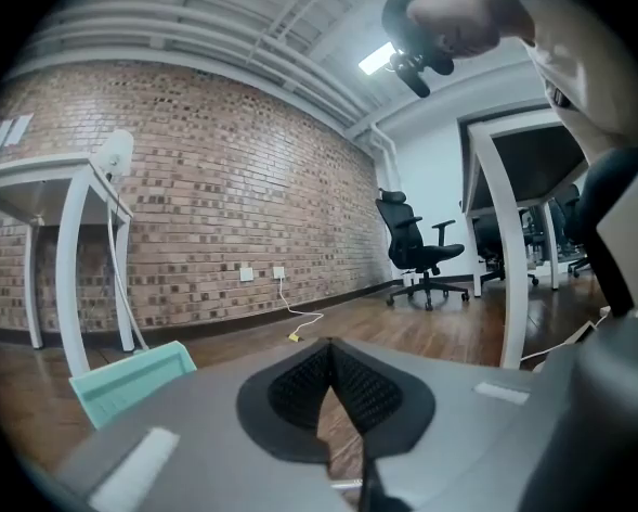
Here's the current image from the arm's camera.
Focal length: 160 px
sensor-to-point (278, 111) distance: 1.46 m
point (241, 136) depth: 1.18 m
viewer distance to point (302, 112): 1.71 m
point (372, 156) range from camera: 2.75 m
camera distance point (298, 183) minus point (246, 151): 0.33 m
estimated depth of point (280, 292): 1.26 m
line length point (280, 292) to point (278, 111): 1.92 m
